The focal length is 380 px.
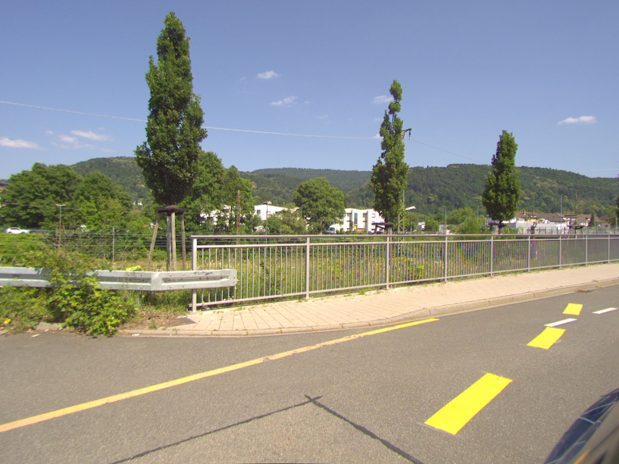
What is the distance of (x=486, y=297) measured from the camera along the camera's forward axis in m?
8.48

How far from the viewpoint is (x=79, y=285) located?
18.6ft

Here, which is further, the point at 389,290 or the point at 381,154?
the point at 381,154

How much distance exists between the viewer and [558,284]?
35.9 feet

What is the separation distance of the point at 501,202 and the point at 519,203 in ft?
2.21

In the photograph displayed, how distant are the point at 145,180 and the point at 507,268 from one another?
12.2m

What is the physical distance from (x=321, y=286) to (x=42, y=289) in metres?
5.54

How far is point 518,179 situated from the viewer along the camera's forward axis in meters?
16.5

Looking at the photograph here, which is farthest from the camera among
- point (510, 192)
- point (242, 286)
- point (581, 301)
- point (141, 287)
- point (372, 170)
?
point (510, 192)

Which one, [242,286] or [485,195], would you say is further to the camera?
[485,195]

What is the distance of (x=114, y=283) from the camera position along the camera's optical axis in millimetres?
6053

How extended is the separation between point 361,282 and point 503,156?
10.4m

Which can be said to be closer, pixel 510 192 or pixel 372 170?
pixel 372 170

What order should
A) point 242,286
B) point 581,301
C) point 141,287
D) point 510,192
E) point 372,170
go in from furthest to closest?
point 510,192 > point 372,170 > point 581,301 > point 242,286 > point 141,287

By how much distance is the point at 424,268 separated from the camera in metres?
11.0

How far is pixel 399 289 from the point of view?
9500mm

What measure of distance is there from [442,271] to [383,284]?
221 cm

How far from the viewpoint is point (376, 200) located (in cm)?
1281

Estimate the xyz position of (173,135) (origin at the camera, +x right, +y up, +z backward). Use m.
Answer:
(-2.91, 1.98, -8.00)

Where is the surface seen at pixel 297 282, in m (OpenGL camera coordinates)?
(-0.27, -1.05, -8.43)

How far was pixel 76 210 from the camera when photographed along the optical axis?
7501 cm

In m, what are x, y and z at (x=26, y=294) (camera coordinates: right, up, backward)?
(-4.54, -0.97, -5.85)

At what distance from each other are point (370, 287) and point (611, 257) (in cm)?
1474
